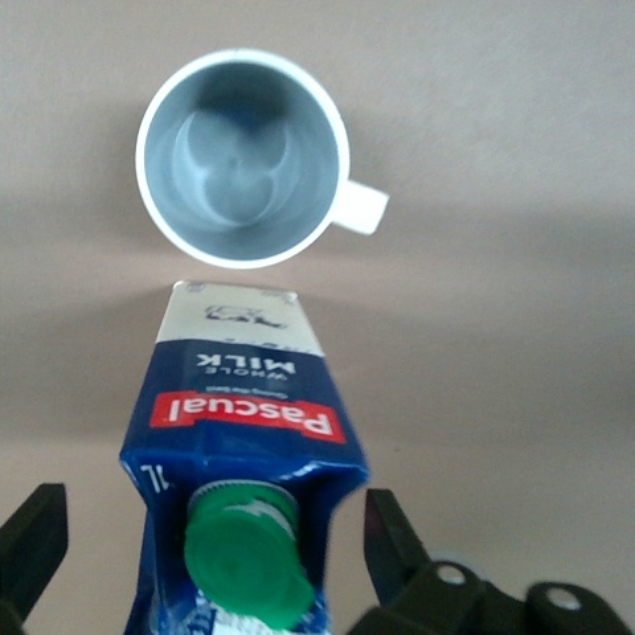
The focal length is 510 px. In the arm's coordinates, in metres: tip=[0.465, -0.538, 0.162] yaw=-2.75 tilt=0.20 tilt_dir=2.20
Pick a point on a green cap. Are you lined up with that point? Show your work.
Green cap: at (242, 561)
Where the gripper would land: (216, 517)
Offset right in the image ≈ 0.008 m
Offset up in the image ≈ 0.013 m, ignoring height (the point only appears below the landing spot because of the viewpoint)
Image right, in the arm's axes = (cos(yaw), sin(yaw)) = (cos(-2.75), sin(-2.75)) = (-0.924, -0.382)
Image up, in the arm's axes = (-sin(yaw), cos(yaw)) = (0.382, -0.924)
Move = offset right * image right + offset up * image up = 0.008 * (-0.924, -0.382) + 0.013 * (0.382, -0.924) = (-0.002, -0.015) m
New position = tip + move = (0.465, -0.538) + (-0.002, -0.015) = (0.463, -0.553) m
Length of the move = sqrt((-0.002)^2 + (-0.015)^2) = 0.015 m
Lined up (within 0.02 m)? 0.015 < 0.02, so yes
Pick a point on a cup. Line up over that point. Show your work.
Cup: at (242, 164)
Where the gripper would land: (216, 517)
Offset right in the image ≈ 0.016 m
Offset up in the image ≈ 0.110 m
Image right, in the arm's axes = (cos(yaw), sin(yaw)) = (cos(-2.75), sin(-2.75)) = (-0.924, -0.382)
Image up, in the arm's axes = (-sin(yaw), cos(yaw)) = (0.382, -0.924)
Move = offset right * image right + offset up * image up = 0.016 * (-0.924, -0.382) + 0.110 * (0.382, -0.924) = (0.027, -0.108) m
New position = tip + move = (0.465, -0.538) + (0.027, -0.108) = (0.492, -0.646) m
Length of the move = sqrt(0.027^2 + (-0.108)^2) = 0.111 m
Lined up before the move (within 0.02 m)? 0.111 >= 0.02, so no
